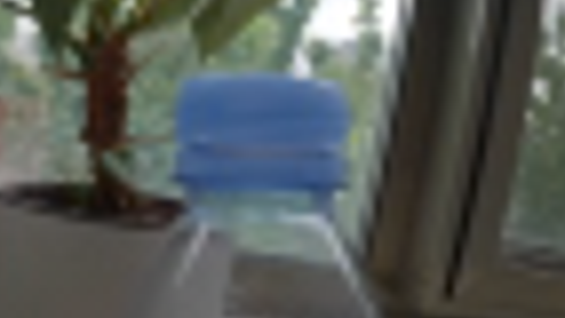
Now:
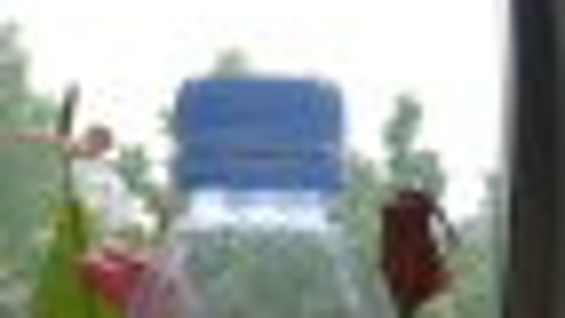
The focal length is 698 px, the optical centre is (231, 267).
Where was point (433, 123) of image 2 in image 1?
out of view
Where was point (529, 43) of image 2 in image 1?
out of view
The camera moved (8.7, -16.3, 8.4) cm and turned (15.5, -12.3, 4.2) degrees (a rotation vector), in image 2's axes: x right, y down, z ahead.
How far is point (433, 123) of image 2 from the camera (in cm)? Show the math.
Same point in image 1: out of view, so can't triangulate
Depth by eye ≈ 75.0 cm
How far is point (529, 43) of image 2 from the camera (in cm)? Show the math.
Same point in image 1: out of view, so can't triangulate
Depth by eye ≈ 71.6 cm
